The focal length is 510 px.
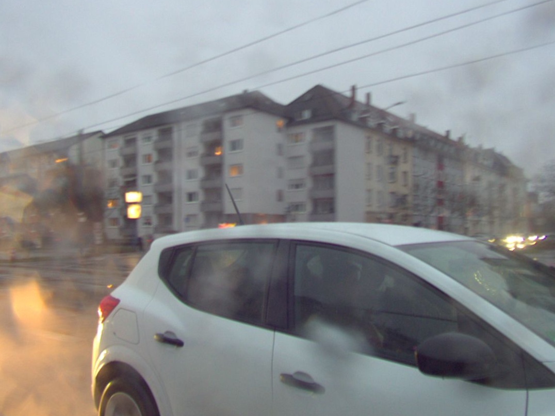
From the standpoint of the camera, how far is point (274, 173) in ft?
195

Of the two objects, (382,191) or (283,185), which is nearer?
(283,185)

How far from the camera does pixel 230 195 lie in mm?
57381

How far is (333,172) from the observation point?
57308 millimetres

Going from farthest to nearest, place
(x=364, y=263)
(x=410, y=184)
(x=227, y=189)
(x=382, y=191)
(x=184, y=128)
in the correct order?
(x=410, y=184)
(x=382, y=191)
(x=184, y=128)
(x=227, y=189)
(x=364, y=263)

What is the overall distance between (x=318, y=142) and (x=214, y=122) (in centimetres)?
1237

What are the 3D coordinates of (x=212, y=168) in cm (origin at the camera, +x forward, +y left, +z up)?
(6085, 776, 454)

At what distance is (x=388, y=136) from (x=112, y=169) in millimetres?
37841

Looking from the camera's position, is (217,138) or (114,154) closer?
(217,138)

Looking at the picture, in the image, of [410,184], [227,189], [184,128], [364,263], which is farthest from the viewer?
[410,184]

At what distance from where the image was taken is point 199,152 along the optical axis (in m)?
60.4

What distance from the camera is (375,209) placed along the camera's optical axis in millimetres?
64948

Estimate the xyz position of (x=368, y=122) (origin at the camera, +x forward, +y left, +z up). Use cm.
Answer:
(6541, -1132, 1035)

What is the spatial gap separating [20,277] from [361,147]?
1744 inches

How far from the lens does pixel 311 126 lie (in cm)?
5955

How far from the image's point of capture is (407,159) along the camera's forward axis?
73.6 metres

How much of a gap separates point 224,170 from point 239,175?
7.11 ft

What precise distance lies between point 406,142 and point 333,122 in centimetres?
1902

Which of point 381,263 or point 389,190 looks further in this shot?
point 389,190

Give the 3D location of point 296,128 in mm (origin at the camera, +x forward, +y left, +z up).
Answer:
(60729, -2167, 9067)

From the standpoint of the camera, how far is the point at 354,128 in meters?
61.2

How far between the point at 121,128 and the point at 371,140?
115 ft

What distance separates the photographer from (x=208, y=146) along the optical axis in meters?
60.9
